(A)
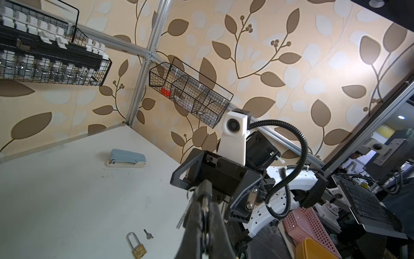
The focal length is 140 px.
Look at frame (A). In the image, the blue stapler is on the left.
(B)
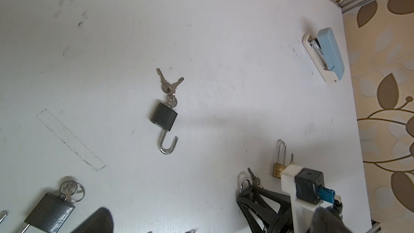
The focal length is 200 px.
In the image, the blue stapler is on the right.
